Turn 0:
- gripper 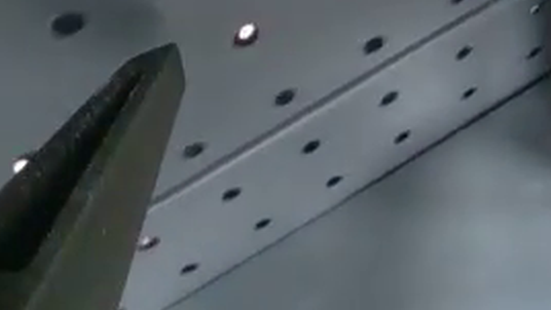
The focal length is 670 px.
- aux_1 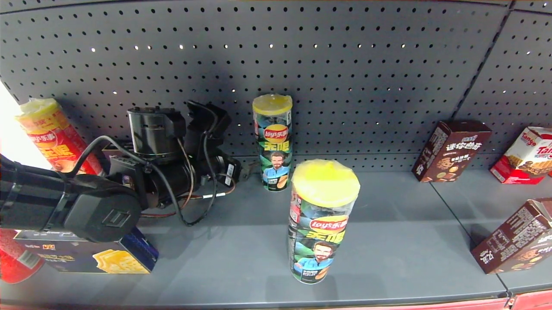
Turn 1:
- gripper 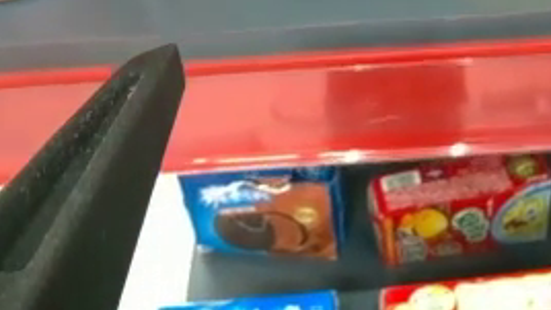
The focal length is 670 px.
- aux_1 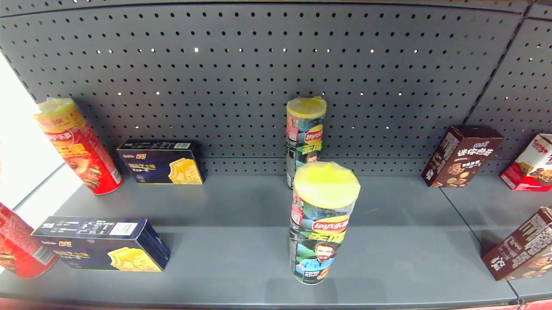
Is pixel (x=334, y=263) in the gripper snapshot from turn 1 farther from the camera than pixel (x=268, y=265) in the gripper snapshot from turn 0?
Yep.

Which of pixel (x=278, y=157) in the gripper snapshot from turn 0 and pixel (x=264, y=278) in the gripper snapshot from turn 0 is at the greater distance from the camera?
Pixel (x=264, y=278) in the gripper snapshot from turn 0.

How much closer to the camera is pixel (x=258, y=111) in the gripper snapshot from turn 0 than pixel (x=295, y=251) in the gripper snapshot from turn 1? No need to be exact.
43 cm.

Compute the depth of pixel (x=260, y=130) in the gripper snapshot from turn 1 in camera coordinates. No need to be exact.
22 cm.

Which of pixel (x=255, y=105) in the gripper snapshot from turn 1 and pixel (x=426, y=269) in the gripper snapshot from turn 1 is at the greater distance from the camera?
Pixel (x=426, y=269) in the gripper snapshot from turn 1.

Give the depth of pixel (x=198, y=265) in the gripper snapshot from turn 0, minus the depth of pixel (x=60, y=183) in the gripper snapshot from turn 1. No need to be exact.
11 cm.

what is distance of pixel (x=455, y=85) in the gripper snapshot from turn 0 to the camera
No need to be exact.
19 cm.

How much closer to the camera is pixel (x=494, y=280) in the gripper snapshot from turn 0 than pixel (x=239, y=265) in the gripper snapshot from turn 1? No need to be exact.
41 cm.

